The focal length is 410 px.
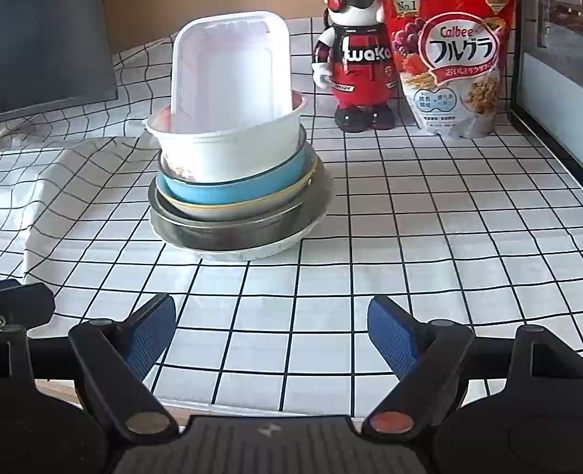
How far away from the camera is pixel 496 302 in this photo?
1.030 ft

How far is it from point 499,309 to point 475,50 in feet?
1.281

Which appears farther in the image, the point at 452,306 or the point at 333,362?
the point at 452,306

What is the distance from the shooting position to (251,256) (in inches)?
14.07

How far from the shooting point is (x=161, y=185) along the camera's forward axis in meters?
0.365

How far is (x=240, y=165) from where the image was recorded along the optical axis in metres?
0.324

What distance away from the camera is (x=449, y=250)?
1.223 ft

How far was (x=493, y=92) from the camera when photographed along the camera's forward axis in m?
0.529

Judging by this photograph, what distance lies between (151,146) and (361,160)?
1.087 ft

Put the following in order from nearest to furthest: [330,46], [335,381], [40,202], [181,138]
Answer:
[335,381], [181,138], [40,202], [330,46]

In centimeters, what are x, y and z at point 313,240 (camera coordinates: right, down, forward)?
(2.1, 0.4, 40.6)

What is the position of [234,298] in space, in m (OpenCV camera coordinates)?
(-0.048, 0.053, 0.352)

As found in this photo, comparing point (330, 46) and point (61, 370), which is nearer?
point (61, 370)

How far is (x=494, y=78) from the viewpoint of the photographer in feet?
1.703

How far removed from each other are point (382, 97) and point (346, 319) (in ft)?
1.204

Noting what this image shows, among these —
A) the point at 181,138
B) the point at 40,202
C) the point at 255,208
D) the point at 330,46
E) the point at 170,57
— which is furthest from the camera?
the point at 170,57

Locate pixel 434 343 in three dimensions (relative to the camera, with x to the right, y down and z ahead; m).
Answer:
(0.032, 0.024, 0.086)

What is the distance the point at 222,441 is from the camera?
53mm

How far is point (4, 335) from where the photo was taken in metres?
0.072

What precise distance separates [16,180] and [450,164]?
0.611m

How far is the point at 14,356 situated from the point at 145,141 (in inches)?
24.39

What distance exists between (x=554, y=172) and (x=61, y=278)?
60.7 cm

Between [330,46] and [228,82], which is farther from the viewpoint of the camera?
[330,46]
